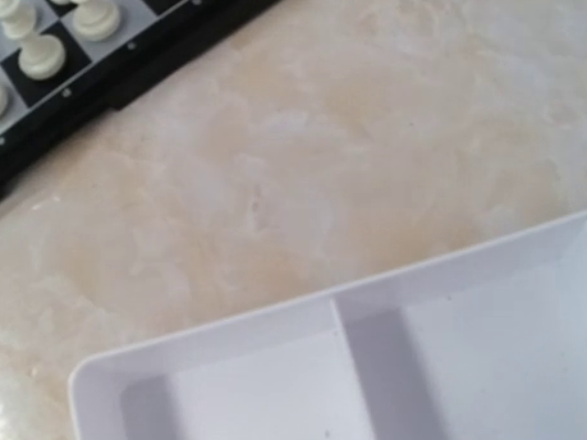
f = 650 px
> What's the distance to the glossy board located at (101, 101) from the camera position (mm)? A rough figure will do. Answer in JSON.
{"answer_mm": 244}
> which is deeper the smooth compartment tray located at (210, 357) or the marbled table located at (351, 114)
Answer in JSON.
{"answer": "marbled table"}
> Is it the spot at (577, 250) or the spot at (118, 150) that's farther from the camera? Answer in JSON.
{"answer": "spot at (118, 150)"}
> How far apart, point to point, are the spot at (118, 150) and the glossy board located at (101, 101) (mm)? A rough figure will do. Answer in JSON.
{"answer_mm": 20}
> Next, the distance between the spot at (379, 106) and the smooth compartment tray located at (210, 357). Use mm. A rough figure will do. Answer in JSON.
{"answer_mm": 112}
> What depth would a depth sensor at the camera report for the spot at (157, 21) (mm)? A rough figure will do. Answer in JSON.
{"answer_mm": 251}
